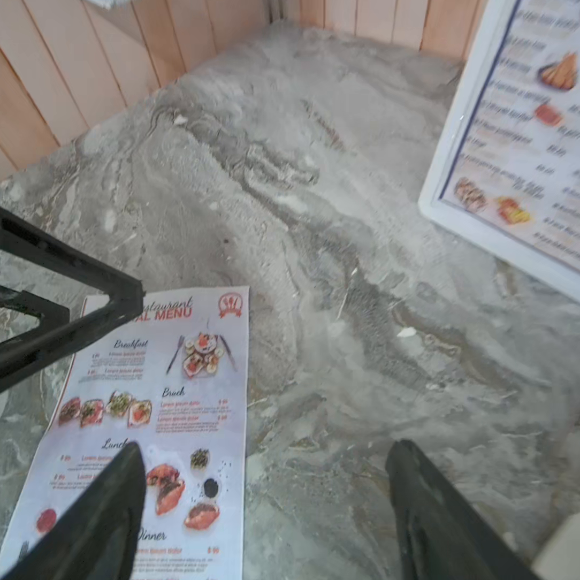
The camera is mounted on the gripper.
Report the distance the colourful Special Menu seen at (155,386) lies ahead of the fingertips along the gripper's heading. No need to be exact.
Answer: Projected onto the approach axis, the distance from the fingertips to the colourful Special Menu seen at (155,386) comes to 0.13 metres.
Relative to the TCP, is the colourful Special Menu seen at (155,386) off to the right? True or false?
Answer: False
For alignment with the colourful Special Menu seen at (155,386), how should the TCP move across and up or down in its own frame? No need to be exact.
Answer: Aligning the claw with the colourful Special Menu seen at (155,386) in gripper coordinates takes 0.09 metres left and 0.11 metres down.
